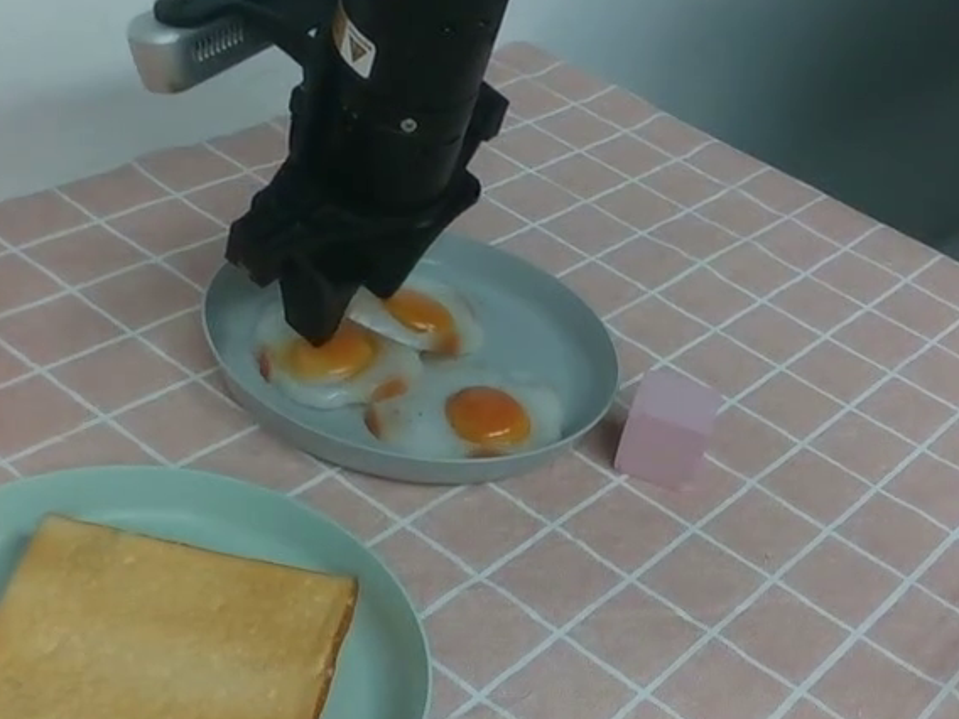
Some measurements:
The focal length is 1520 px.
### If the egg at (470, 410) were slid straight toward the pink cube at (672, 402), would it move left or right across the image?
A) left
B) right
B) right

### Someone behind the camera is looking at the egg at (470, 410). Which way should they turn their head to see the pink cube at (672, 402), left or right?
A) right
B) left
A) right

